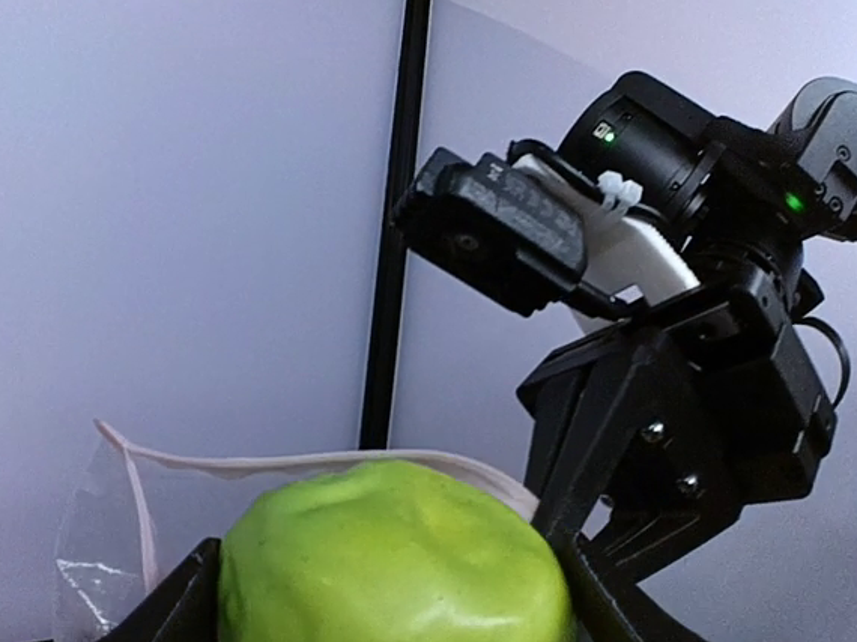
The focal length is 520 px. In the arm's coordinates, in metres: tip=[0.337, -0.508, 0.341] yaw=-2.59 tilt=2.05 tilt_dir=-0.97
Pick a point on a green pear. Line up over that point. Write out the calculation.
Green pear: at (384, 555)
Where the gripper would land: (394, 563)
Error right in the image ≈ -0.003 m
Error up in the image ≈ -0.024 m
Image right, in the arm's axes = (cos(yaw), sin(yaw)) = (cos(-2.59), sin(-2.59)) = (-0.852, -0.524)
Image up, in the arm's axes = (-sin(yaw), cos(yaw)) = (0.524, -0.852)
Move = error right × image right + error up × image up = -0.003 × (-0.852, -0.524) + (-0.024) × (0.524, -0.852) = (-0.010, 0.022) m
Goal = tip + move = (0.337, -0.508) + (-0.010, 0.022) = (0.327, -0.486) m
Length of the move = √((-0.010)² + 0.022²) = 0.024 m
Lined up before the move (within 0.02 m)? 0.024 ≥ 0.02, so no
